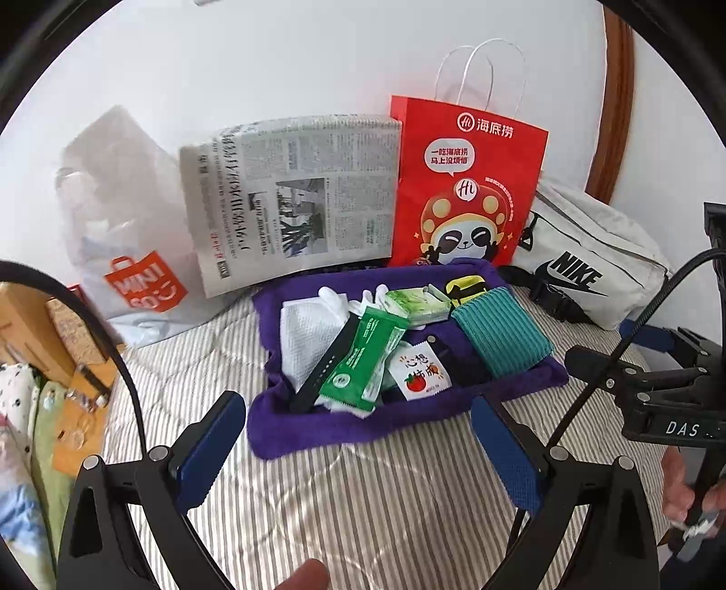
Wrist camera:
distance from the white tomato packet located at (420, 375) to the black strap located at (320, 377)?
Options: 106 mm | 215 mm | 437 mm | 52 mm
106 mm
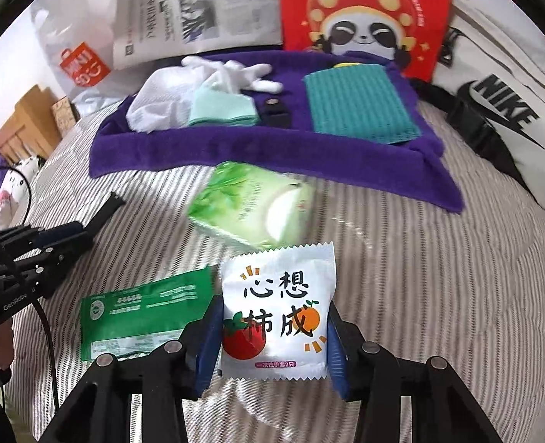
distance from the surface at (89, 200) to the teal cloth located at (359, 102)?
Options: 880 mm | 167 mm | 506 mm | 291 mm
291 mm
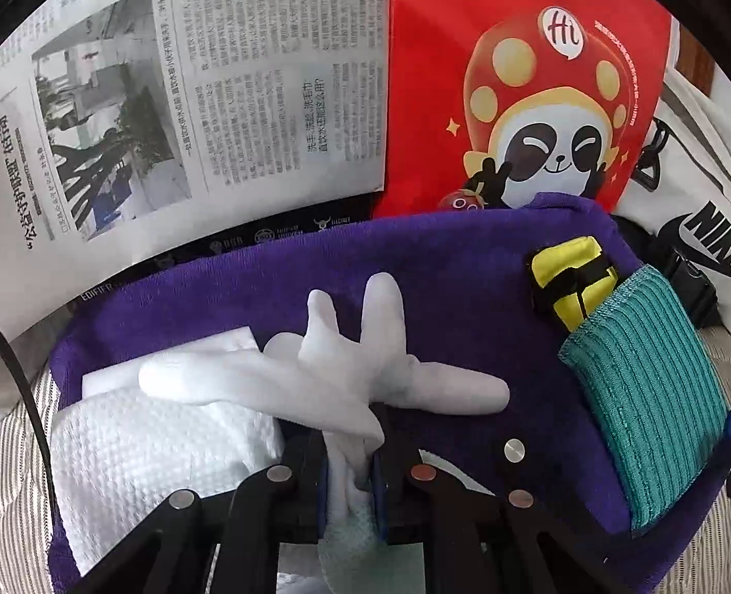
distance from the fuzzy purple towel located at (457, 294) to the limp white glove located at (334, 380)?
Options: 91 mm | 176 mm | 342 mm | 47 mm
91 mm
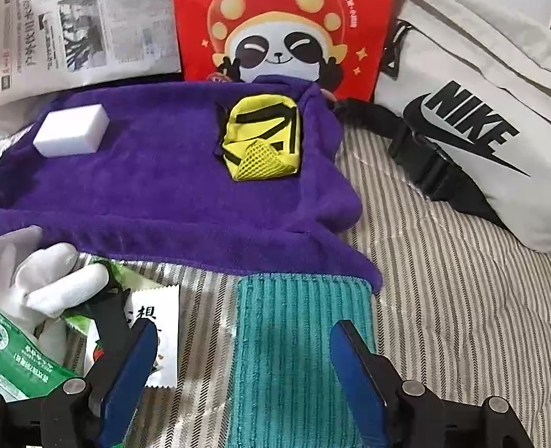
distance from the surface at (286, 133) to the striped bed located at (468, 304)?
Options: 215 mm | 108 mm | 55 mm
215 mm
